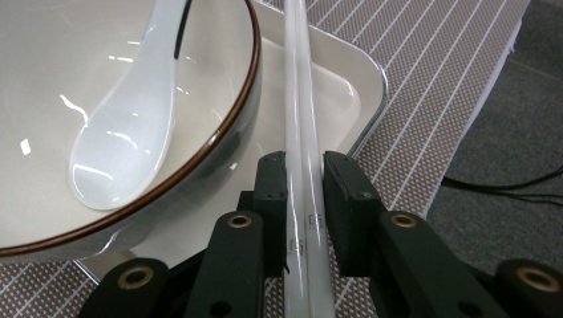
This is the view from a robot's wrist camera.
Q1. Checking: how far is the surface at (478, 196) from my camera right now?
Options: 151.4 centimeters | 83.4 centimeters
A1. 83.4 centimeters

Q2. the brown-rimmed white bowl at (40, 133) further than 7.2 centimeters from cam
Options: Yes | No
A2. Yes

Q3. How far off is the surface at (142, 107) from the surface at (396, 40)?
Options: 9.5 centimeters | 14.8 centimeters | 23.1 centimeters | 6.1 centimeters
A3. 14.8 centimeters

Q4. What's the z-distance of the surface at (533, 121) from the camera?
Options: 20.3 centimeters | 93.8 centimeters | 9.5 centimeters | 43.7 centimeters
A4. 93.8 centimeters

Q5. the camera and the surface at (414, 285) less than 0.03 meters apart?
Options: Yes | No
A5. No

